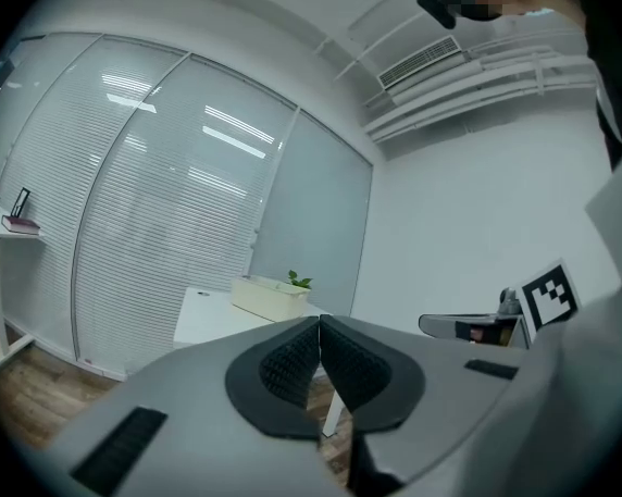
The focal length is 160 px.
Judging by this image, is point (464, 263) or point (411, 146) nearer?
point (464, 263)

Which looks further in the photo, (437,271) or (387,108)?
(387,108)

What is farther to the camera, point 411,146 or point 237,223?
point 411,146

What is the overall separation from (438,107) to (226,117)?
6.501ft

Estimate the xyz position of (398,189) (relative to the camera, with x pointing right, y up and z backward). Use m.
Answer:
(1.041, 0.699, -1.732)

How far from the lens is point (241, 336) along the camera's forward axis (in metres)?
0.081

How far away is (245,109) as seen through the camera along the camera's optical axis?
3.163ft

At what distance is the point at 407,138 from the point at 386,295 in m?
2.112

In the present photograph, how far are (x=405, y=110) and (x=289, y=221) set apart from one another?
170.6 centimetres

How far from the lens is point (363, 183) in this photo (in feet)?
5.615

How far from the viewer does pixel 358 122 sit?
1.679m

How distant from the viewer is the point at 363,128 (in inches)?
67.19

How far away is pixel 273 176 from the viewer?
1.117m

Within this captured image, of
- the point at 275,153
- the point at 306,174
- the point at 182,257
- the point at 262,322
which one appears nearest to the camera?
the point at 262,322

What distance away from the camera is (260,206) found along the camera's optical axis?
42.58 inches

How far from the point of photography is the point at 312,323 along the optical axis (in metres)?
0.100

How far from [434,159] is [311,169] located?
4.803ft

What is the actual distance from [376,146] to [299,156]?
4.333ft

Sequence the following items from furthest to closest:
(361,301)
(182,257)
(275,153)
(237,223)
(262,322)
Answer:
(361,301) > (275,153) > (237,223) > (182,257) > (262,322)

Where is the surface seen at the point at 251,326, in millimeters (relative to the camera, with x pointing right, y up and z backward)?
(-223, -294, -570)

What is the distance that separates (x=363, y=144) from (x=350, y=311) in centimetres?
194.6

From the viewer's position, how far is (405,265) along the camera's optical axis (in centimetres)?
145.2

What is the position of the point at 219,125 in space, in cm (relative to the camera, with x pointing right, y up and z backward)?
(-64.2, 83.3, -88.2)
